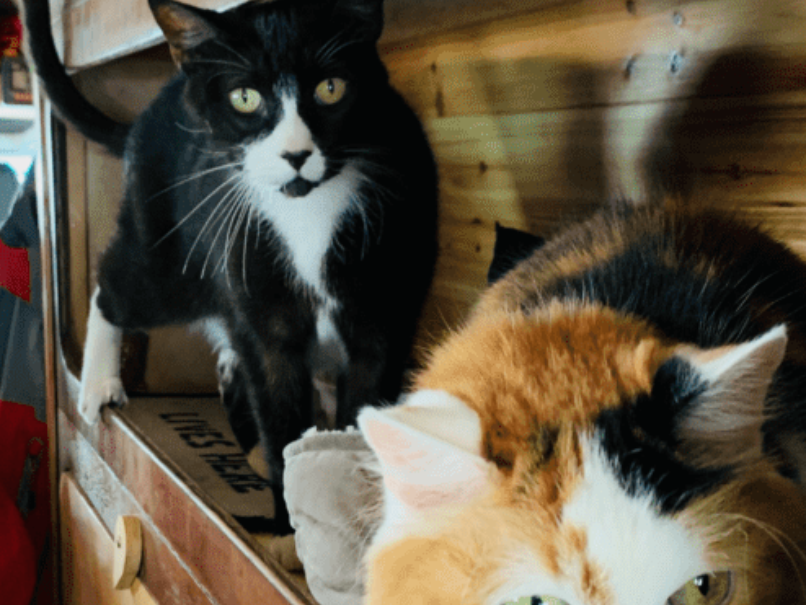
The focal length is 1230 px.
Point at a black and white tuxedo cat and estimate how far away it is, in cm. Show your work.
Location: (263, 206)
Edge pixels: (209, 12), (284, 522)
Size in pixels = sqrt((284 - 209)**2 + (522 - 12)**2) = 515 px
True size ~ 34.0 cm
Distance = focal length * true size / size in pixels = 1230 * 34.0 / 515 = 81.2 cm
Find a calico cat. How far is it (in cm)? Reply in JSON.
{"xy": [614, 511], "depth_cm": 43.2}
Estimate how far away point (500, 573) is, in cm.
46.0
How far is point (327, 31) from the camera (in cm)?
74.1
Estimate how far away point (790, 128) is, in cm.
62.4
